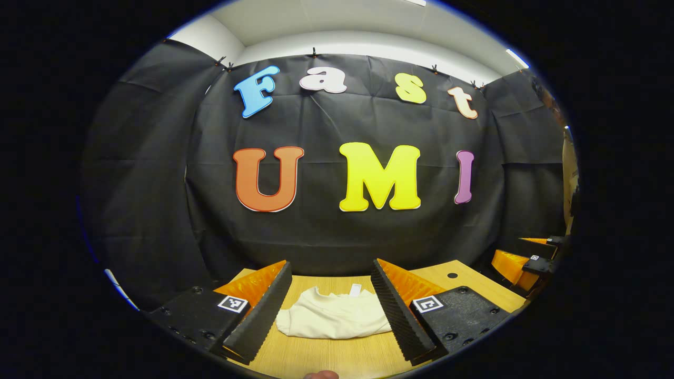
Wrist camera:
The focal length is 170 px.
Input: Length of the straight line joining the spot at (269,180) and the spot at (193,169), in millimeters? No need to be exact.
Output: 415
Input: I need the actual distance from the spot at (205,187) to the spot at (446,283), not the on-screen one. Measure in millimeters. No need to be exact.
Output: 1172
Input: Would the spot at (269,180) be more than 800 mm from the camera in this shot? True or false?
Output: false
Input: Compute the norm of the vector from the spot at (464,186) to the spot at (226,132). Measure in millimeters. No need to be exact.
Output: 1115
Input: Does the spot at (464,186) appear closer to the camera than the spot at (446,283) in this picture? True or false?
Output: false
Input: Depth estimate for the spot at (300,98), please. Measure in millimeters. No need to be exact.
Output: 573
